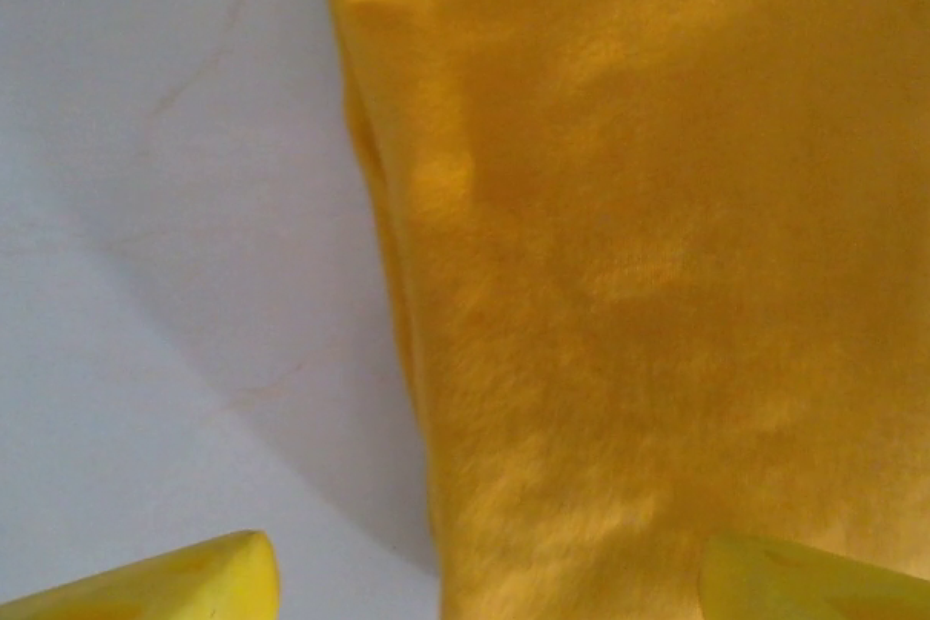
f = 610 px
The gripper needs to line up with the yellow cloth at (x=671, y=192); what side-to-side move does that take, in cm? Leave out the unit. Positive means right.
+3.8
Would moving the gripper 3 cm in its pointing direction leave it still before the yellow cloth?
yes
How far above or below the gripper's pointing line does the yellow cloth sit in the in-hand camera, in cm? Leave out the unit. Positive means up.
+4.5
